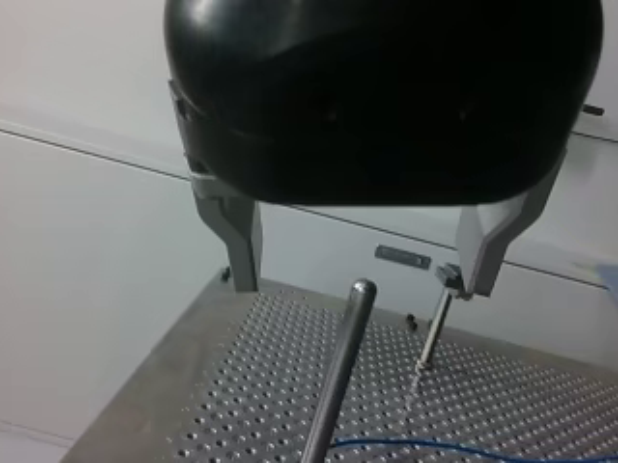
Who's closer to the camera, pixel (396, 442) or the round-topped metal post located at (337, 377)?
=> The round-topped metal post located at (337, 377) is closer.
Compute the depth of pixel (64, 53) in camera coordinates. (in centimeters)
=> Around 130 cm.
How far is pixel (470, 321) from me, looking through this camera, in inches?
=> Somewhere near 48 in.
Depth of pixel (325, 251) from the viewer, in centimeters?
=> Looks like 120 cm.
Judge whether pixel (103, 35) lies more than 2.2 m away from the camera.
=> no
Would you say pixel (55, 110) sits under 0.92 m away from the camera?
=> no
